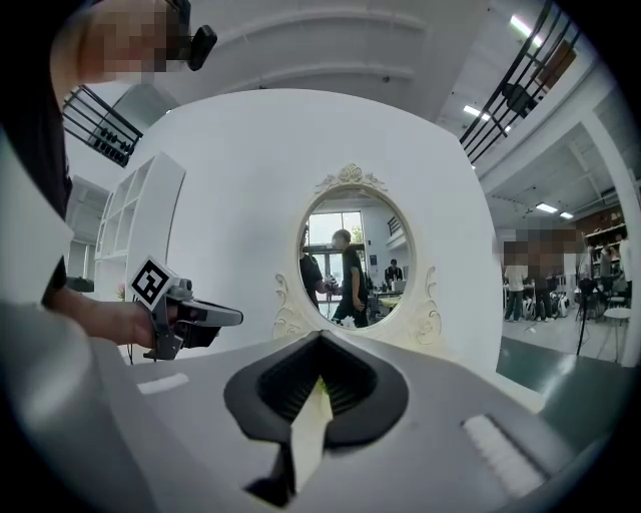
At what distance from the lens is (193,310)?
18.7 centimetres

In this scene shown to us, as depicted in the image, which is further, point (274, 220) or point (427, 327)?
point (274, 220)

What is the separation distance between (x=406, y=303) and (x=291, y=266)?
44.9 cm

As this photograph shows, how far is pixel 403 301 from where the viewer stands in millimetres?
521

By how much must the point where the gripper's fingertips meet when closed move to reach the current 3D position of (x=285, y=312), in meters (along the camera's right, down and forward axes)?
(-0.122, 0.160, 0.437)

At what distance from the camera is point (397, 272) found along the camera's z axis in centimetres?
56.8

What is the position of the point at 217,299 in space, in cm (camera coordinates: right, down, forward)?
(-47.9, 20.4, 61.6)

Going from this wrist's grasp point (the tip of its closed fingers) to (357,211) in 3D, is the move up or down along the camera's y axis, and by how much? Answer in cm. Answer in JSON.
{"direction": "up", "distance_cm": 24.0}

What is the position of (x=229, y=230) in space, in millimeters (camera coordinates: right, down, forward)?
(-432, -118, 657)

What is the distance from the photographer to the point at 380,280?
1.876ft

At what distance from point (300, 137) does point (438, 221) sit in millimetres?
799

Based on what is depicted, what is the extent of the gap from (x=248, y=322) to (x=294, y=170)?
0.723 m

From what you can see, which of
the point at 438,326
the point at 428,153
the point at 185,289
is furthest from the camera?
the point at 428,153

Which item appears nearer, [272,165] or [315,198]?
[315,198]

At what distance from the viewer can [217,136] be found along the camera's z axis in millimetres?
801

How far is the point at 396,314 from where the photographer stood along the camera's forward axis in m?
0.510

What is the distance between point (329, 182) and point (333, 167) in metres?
0.118

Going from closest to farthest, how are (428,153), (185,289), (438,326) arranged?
1. (185,289)
2. (438,326)
3. (428,153)

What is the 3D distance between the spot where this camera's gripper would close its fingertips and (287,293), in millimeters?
466

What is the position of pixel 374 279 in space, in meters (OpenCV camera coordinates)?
(0.213, 0.093, 0.575)

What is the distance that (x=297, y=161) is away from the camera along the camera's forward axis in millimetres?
671

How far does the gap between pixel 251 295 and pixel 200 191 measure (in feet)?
2.300

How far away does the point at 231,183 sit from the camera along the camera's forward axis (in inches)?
27.51

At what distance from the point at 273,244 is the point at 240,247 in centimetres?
16.4

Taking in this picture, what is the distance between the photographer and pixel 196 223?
0.692 meters

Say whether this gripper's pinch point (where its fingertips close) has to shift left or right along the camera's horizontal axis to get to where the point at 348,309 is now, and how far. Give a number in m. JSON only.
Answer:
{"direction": "right", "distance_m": 0.114}

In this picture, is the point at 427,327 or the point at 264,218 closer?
the point at 427,327
